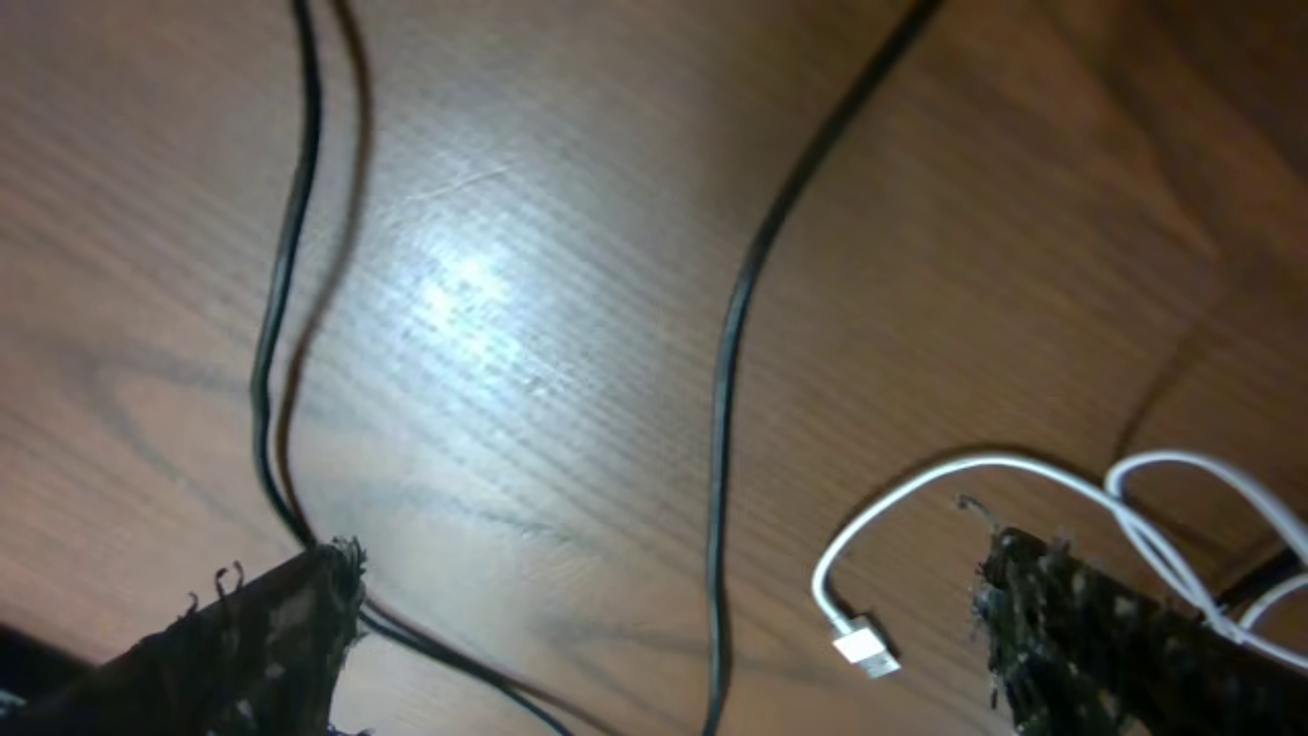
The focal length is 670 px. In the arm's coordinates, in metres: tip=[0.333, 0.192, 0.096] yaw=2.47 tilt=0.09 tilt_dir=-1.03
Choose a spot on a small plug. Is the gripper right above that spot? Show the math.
Small plug: at (861, 645)
Going straight down, the gripper lands at: (681, 343)
Offset right in the picture ≈ 0.067 m
Offset up in the picture ≈ -0.112 m
Picture right, in the arm's axes = (cos(yaw), sin(yaw)) = (cos(2.47), sin(2.47)) = (-0.783, 0.622)
Picture up, in the arm's axes = (-sin(yaw), cos(yaw)) = (-0.622, -0.783)
Move = offset right × picture right + offset up × picture up = 0.067 × (-0.783, 0.622) + (-0.112) × (-0.622, -0.783) = (0.017, 0.129) m
Goal = tip + move = (0.333, 0.192) + (0.017, 0.129) = (0.350, 0.321) m
Length of the move = √(0.017² + 0.129²) = 0.130 m
Lined up (within 0.02 m)? 0.130 ≥ 0.02, so no
